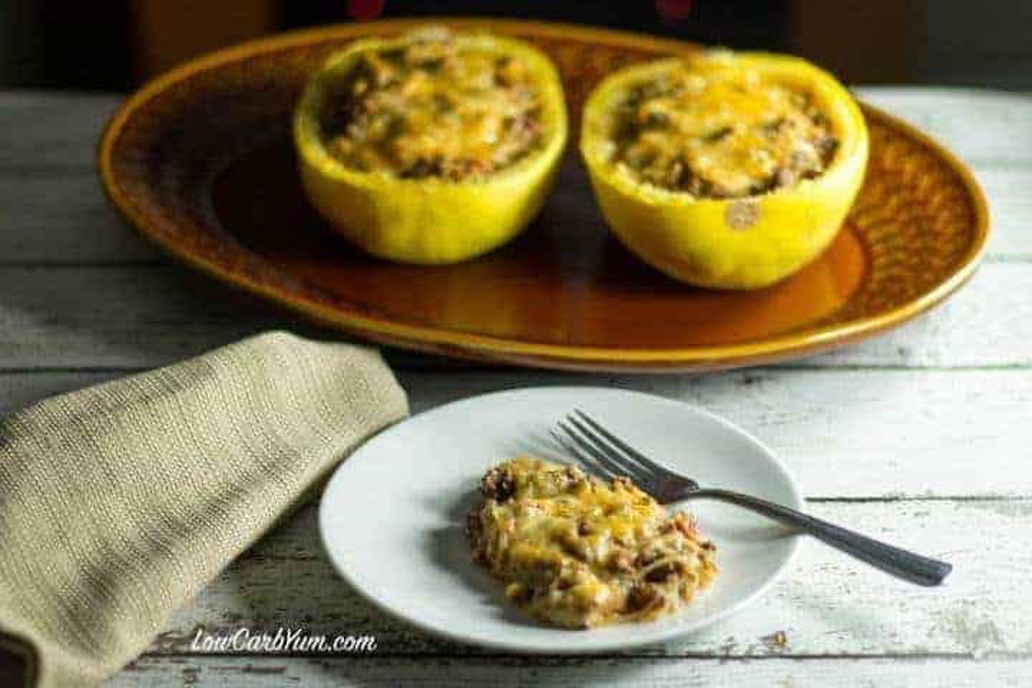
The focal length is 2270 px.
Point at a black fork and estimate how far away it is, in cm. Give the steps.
Location: (684, 488)
Endpoints: (552, 433), (945, 576)
Span in the image = √((945 - 552)² + (576 - 433)²) = 418 px
Physical span ≈ 17.2 cm
Depth = focal length · physical span / span in the image = 2270 · 17.2 / 418 = 93.4 cm
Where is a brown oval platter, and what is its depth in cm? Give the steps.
Location: (558, 263)
Endpoints: (99, 162), (959, 284)
Span in the image = √((959 - 99)² + (284 - 162)²) = 869 px
Physical span ≈ 44.2 cm
Depth = focal length · physical span / span in the image = 2270 · 44.2 / 869 = 115.5 cm
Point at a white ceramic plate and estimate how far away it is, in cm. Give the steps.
Location: (488, 430)
Endpoints: (320, 525), (797, 499)
Span in the image = √((797 - 320)² + (525 - 499)²) = 478 px
Physical span ≈ 19.4 cm
Depth = focal length · physical span / span in the image = 2270 · 19.4 / 478 = 92.1 cm
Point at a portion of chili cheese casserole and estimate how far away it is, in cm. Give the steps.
Location: (586, 546)
Endpoints: (472, 512), (710, 581)
Span in the image = √((710 - 472)² + (581 - 512)²) = 248 px
Physical span ≈ 9.5 cm
Depth = focal length · physical span / span in the image = 2270 · 9.5 / 248 = 87.0 cm
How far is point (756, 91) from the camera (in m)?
1.15
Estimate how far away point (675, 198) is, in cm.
108.8
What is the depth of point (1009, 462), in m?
1.00
